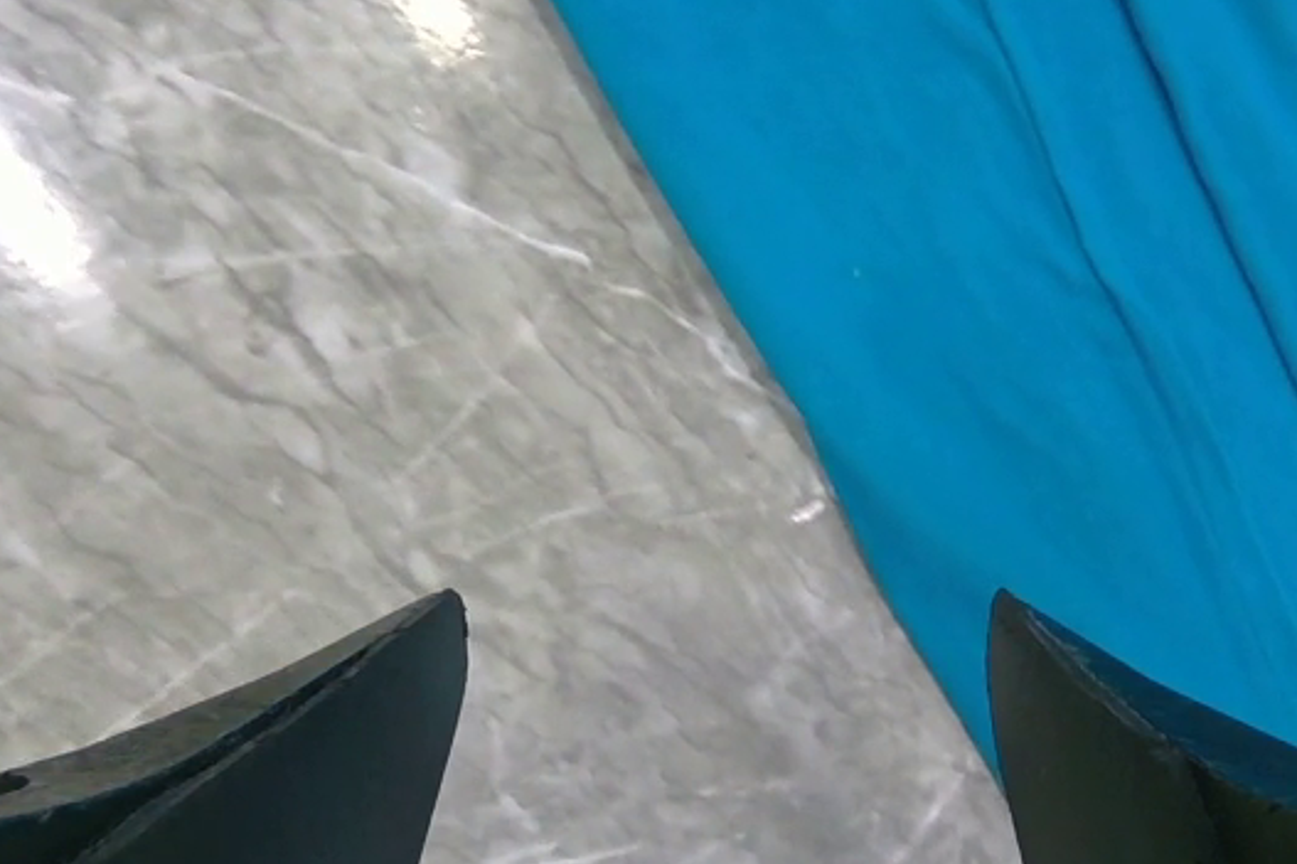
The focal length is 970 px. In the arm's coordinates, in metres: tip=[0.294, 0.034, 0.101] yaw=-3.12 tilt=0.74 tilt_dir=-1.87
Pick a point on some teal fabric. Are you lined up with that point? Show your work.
Teal fabric: at (1111, 222)
Going straight down, the gripper lands at: (632, 508)
Error right in the picture ~ 0.126 m
Error up in the picture ~ 0.070 m
Picture right, in the arm's axes = (cos(yaw), sin(yaw)) = (cos(-3.12), sin(-3.12)) = (-1.000, -0.022)
Picture up, in the arm's axes = (-sin(yaw), cos(yaw)) = (0.022, -1.000)
Move = error right * picture right + error up * picture up = 0.126 * (-1.000, -0.022) + 0.070 * (0.022, -1.000) = (-0.124, -0.073) m
Goal = tip + move = (0.294, 0.034) + (-0.124, -0.073) = (0.170, -0.039) m
Distance to move = sqrt((-0.124)**2 + (-0.073)**2) = 0.144 m
Lined up (within 0.02 m)? 0.144 >= 0.02, so no
